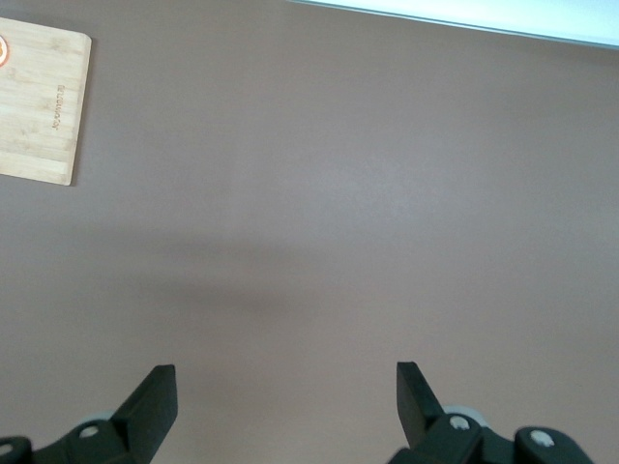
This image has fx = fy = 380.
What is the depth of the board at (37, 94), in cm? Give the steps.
Physical size ≈ 23.8 cm
Edges: (26, 178), (46, 27)
Apparent size = √((46 - 26)² + (178 - 27)²) = 152 px
Distance = focal length × physical size / apparent size = 380 × 23.8 / 152 = 59.5 cm
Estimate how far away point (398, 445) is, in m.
0.628
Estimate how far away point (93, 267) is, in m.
0.614
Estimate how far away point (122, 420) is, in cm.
11.4
